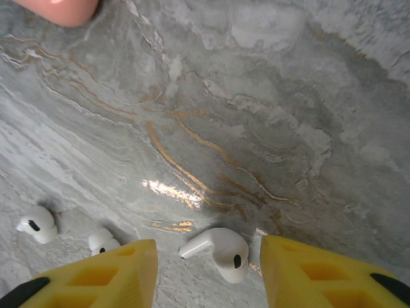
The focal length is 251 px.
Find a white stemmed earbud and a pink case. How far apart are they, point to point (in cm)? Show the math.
White stemmed earbud: pixel (217, 250), depth ~ 10.3 cm
Pink case: pixel (60, 10), depth ~ 9.8 cm
Offset in the image plane ~ 11.5 cm
Depth offset = 10.3 - 9.8 = 0.5 cm
Total distance = sqrt(offset in the image plane**2 + depth offset**2) = sqrt(11.5**2 + 0.5**2) = 11.5 cm
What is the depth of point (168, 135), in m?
0.109
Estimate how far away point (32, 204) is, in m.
0.157
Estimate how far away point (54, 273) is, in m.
0.067
